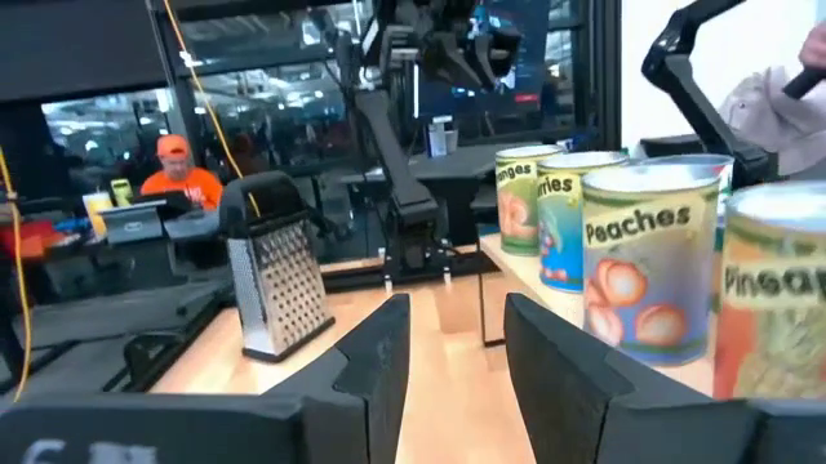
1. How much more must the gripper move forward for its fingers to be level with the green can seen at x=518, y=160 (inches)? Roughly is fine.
Approximately 12 in.
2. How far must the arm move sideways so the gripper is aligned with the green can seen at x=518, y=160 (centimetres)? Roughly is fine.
Roughly 8 cm to the right for the green can seen at x=518, y=160.
